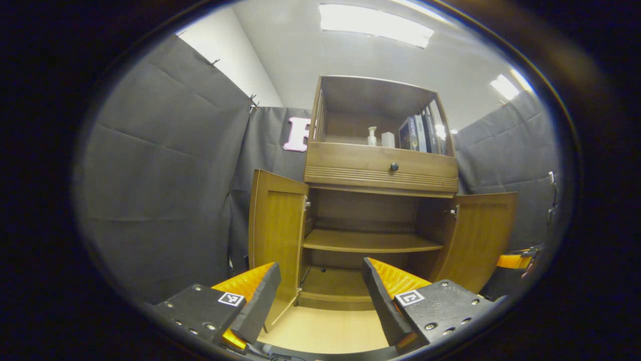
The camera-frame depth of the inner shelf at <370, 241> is 59.7 cm.
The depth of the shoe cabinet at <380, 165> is 51.6 cm.
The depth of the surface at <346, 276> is 73.0 cm.
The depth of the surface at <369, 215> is 84.6 cm.
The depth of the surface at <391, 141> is 77.4 cm.
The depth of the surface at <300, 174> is 112.2 cm.
